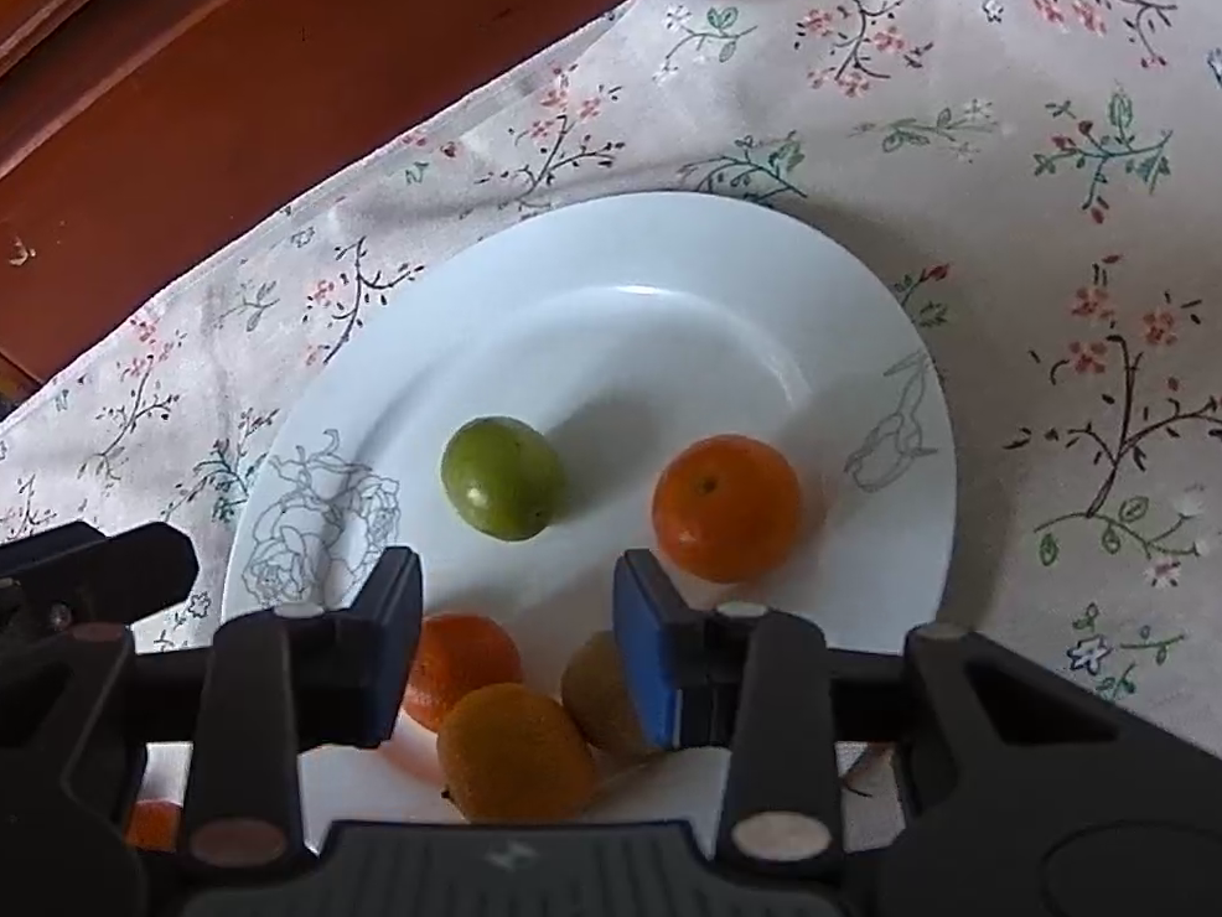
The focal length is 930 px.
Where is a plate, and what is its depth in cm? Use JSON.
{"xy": [647, 322], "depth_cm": 25.6}
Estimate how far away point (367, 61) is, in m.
0.336
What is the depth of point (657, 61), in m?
0.318
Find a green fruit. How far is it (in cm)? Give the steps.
Position in the image: (503, 480)
Edges: (457, 431), (549, 523)
Apparent span = sqrt((549 - 457)^2 + (523 - 431)^2) = 130 px
Real span ≈ 3.2 cm
Distance = focal length * real span / apparent span = 930 * 3.2 / 130 = 22.9 cm
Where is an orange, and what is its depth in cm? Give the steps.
Position in the image: (730, 496)
Edges: (652, 509), (802, 509)
Apparent span = 802 - 652 = 150 px
Real span ≈ 3.3 cm
Distance = focal length * real span / apparent span = 930 * 3.3 / 150 = 20.5 cm
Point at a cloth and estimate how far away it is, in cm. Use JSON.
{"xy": [1185, 205], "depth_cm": 18.5}
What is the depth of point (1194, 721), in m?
0.132
